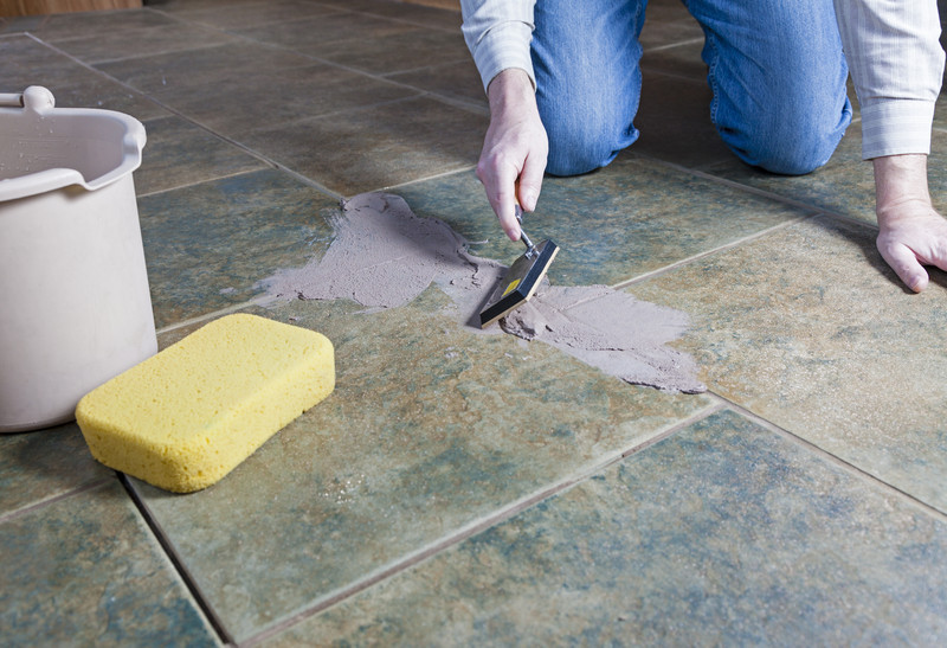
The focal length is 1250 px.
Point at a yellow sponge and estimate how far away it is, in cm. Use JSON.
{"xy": [206, 402], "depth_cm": 101.0}
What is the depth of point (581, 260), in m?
1.318
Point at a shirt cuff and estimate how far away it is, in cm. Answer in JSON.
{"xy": [896, 127], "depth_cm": 128.7}
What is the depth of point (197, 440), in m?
0.981
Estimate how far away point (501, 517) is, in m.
0.980
